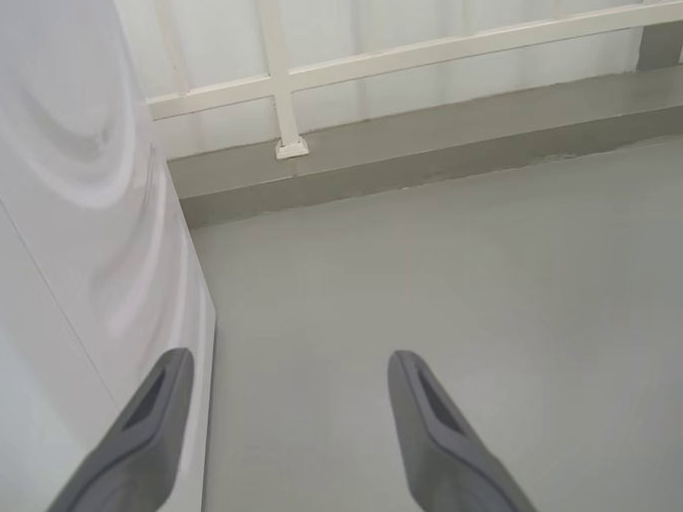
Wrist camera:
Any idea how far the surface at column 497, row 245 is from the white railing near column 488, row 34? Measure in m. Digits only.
0.489
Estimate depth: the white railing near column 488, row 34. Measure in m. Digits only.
1.114
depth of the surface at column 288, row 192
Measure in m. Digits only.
1.078
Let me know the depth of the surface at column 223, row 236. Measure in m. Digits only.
1.037
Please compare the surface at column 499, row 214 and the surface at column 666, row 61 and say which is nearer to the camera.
surface at column 499, row 214
